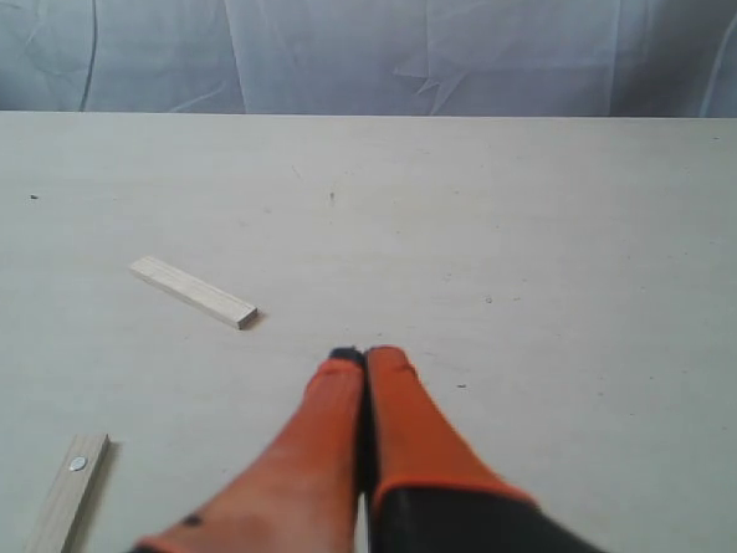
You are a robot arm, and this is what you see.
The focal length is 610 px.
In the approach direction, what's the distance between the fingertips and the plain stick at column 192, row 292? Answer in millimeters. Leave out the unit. 271
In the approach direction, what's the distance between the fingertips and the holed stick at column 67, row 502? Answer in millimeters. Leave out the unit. 133
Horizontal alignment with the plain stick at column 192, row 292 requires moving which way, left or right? left
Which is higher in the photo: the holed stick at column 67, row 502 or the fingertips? the fingertips
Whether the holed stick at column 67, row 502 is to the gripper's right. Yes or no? no
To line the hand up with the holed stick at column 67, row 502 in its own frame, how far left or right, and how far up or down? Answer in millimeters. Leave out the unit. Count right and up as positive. (-143, -155)
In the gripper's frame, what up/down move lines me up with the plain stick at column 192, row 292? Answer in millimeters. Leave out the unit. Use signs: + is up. -112
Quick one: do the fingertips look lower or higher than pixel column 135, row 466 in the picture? higher
